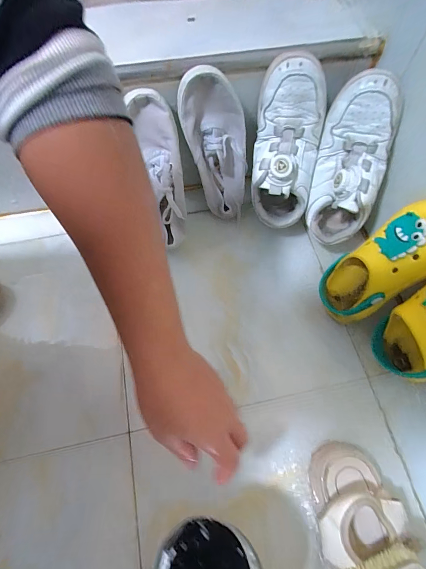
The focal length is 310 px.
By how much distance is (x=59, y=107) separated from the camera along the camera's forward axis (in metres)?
0.15

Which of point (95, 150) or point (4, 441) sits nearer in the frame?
point (95, 150)

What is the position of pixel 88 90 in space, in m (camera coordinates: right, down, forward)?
(-0.064, -0.099, 0.158)

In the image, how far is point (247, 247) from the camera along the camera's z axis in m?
0.47

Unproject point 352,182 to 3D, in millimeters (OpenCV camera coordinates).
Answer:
(170, -124, 377)

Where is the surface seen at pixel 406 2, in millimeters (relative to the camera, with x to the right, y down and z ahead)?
(216, -314, 345)

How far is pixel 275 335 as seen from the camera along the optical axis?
1.371 ft

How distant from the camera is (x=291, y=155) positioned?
393mm

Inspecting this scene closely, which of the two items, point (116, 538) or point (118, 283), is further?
point (116, 538)

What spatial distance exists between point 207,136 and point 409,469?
463mm

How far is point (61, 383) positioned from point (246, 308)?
0.846 ft

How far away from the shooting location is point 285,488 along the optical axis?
1.110 ft

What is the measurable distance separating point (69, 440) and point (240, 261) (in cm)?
31.6

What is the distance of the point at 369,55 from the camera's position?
0.38 m

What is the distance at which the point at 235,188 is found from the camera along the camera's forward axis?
45.9 centimetres

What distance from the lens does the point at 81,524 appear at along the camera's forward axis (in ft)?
1.08

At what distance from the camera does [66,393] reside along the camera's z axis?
0.38 meters

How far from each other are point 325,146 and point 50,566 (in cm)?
55.9

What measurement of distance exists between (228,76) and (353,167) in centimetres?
18.5

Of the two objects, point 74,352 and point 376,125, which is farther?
point 74,352

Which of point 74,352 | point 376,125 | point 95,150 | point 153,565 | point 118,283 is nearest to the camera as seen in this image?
point 95,150

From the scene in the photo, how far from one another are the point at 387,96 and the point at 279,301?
269mm

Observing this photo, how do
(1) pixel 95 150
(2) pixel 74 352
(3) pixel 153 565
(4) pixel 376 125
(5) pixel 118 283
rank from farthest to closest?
(2) pixel 74 352, (4) pixel 376 125, (3) pixel 153 565, (5) pixel 118 283, (1) pixel 95 150
